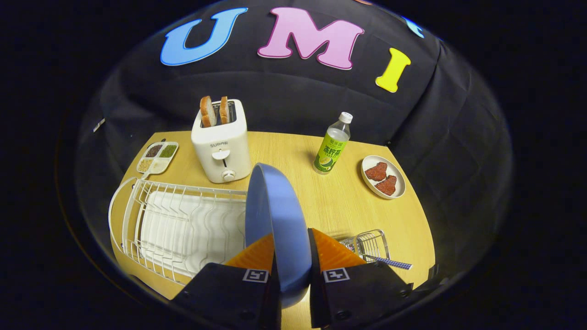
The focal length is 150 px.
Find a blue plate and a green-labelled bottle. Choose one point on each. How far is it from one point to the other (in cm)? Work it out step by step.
Blue plate: at (275, 215), depth ~ 9.9 cm
Green-labelled bottle: at (331, 145), depth ~ 35.2 cm
Gap in the image plane ~ 14.2 cm
Depth gap = 35.2 - 9.9 = 25.3 cm
Straight-line distance = sqrt(gap in the image plane**2 + depth gap**2) = sqrt(14.2**2 + 25.3**2) = 29.0 cm
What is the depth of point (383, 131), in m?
0.733
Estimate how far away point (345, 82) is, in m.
0.460
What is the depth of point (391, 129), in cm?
73.4
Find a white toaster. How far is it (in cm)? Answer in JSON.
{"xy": [221, 146], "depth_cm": 25.1}
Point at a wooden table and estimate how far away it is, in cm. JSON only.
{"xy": [339, 201], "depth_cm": 38.1}
